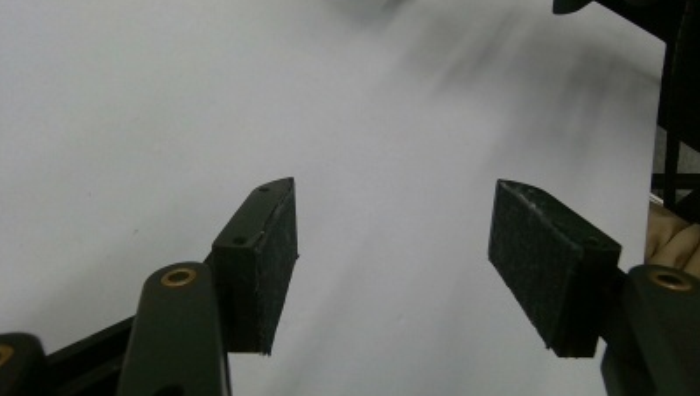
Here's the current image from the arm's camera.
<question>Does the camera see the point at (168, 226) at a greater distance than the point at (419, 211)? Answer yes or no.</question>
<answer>No</answer>
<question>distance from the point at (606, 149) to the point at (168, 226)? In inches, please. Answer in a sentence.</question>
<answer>The distance separating the point at (606, 149) and the point at (168, 226) is roughly 12.2 inches.</answer>
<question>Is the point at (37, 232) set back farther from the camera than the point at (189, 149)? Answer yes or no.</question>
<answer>No</answer>
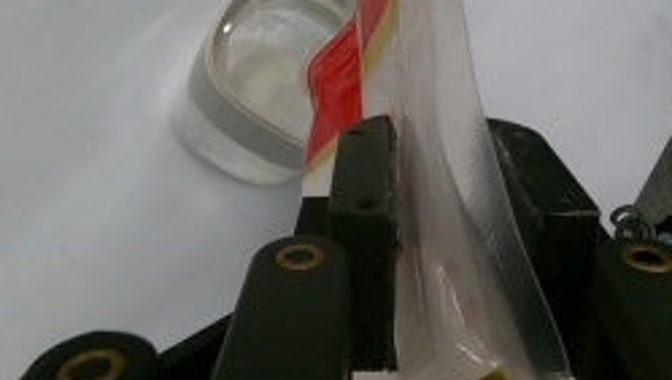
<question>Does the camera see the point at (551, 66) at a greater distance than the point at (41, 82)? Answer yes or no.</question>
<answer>Yes</answer>
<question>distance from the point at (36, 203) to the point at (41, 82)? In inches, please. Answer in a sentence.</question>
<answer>The distance separating the point at (36, 203) and the point at (41, 82) is roughly 2.3 inches.</answer>
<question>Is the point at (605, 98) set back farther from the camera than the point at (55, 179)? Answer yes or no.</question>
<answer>Yes</answer>
